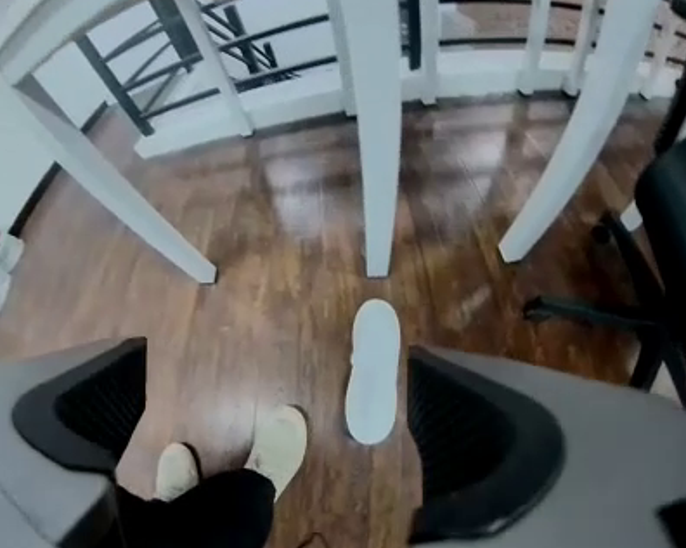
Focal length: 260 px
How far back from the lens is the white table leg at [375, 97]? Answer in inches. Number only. 10.5
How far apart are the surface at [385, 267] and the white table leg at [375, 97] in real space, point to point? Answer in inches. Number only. 18.2
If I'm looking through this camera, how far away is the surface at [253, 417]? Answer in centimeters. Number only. 61.4
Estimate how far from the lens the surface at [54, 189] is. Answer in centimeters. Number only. 120.7
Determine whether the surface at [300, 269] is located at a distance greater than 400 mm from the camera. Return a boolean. true
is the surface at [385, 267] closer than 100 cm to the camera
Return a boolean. true
